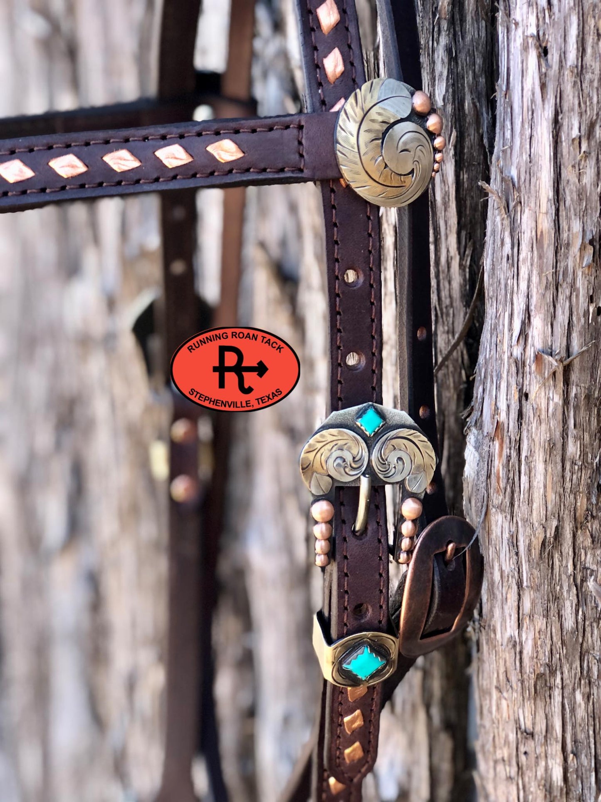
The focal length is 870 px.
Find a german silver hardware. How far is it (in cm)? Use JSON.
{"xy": [368, 455], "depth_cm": 25.6}
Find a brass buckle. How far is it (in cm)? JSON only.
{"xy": [424, 584], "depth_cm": 26.6}
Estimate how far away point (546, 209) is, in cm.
26.1
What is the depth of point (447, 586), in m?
0.271
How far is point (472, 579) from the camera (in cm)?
27.8
